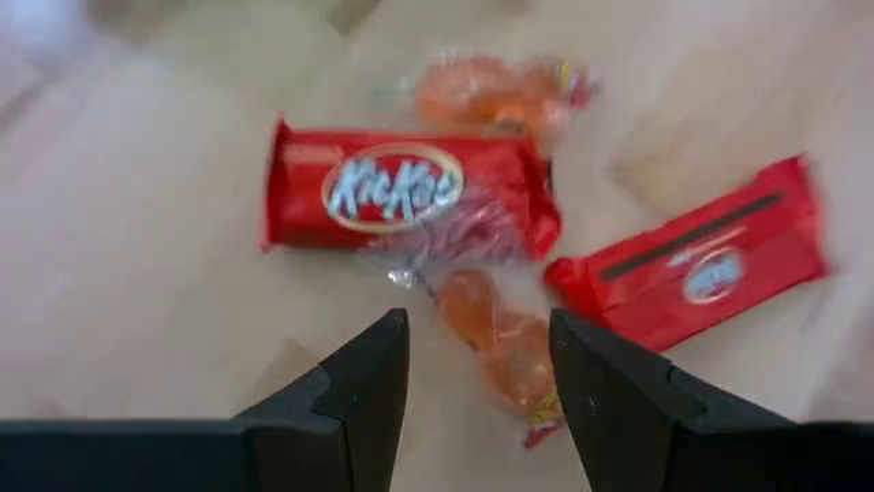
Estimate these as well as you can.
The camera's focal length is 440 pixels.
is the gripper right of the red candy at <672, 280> no
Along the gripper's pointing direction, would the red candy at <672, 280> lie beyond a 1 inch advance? no
